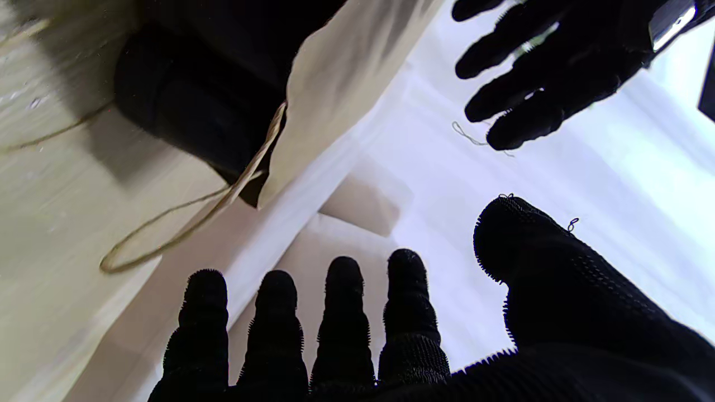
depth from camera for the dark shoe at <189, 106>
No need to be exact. around 18cm
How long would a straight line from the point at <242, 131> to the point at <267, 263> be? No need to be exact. around 35cm
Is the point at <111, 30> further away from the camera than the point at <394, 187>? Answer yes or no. no
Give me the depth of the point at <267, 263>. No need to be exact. around 50cm
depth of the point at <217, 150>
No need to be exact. around 20cm
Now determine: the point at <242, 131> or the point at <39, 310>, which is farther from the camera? the point at <39, 310>
